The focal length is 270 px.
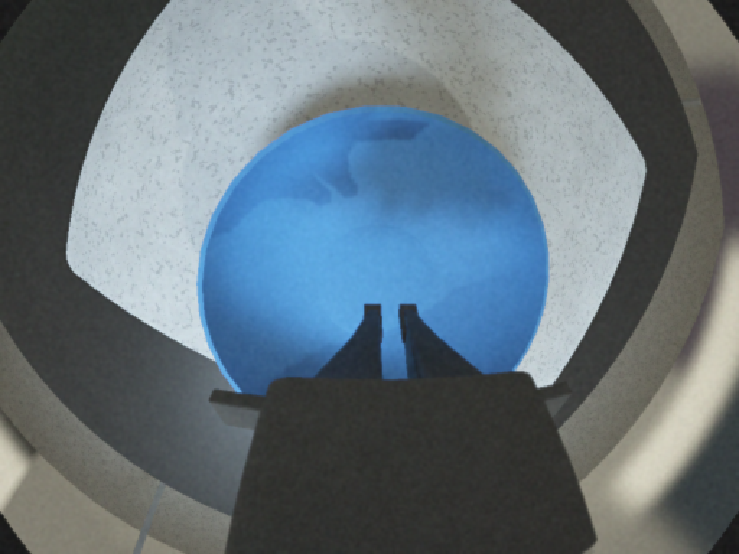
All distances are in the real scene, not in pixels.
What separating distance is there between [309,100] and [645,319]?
2651mm

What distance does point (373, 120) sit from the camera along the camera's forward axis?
111 millimetres

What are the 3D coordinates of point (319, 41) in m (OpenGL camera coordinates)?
(-0.033, 0.157, -0.131)

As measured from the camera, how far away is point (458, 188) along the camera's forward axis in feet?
0.494

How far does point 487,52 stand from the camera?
146 millimetres

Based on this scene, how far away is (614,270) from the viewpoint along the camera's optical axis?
220 millimetres

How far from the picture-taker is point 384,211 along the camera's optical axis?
0.165 metres

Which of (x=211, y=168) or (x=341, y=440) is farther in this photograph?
(x=211, y=168)

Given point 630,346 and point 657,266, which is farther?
point 630,346

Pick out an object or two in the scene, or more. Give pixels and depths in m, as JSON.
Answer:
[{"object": "bowl", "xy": [371, 241], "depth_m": 0.170}]

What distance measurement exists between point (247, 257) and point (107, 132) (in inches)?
6.74

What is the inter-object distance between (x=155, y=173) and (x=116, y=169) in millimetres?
43

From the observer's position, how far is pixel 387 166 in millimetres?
145

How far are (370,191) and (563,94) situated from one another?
0.681ft

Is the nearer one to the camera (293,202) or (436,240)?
(293,202)

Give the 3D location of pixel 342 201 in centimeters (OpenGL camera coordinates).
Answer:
(-1.6, 4.5, -15.7)

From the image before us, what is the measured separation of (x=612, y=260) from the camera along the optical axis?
8.50 inches

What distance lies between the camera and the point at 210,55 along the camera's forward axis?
12.1 centimetres
